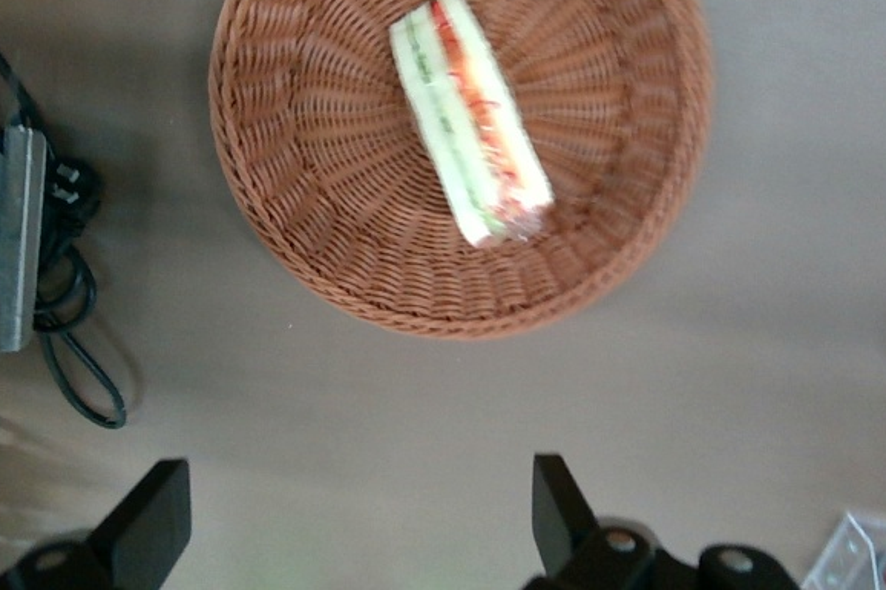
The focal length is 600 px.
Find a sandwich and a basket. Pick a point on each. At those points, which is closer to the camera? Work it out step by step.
Sandwich: at (469, 115), depth ≈ 31.2 cm
Basket: at (321, 192), depth ≈ 41.4 cm
Comparison: 31.2 < 41.4
Closer: sandwich
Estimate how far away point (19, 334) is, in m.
0.378
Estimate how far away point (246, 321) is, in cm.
46.3
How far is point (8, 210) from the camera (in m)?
0.353
